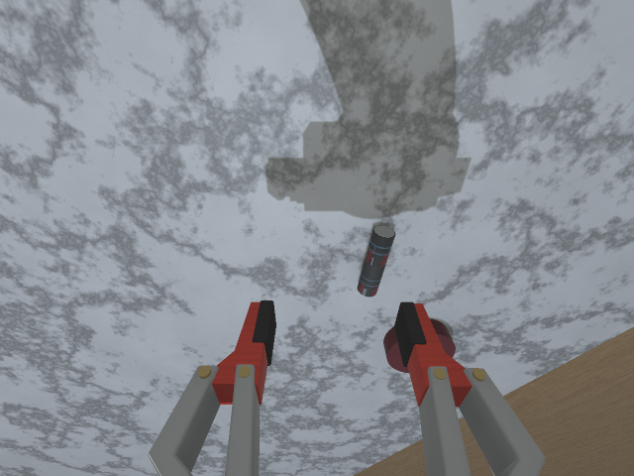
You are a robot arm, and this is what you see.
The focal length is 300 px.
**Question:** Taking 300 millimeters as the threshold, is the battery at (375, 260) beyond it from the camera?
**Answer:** No

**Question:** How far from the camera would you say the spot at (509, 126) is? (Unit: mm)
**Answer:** 197 millimeters

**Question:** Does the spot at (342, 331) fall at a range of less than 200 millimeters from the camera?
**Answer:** No

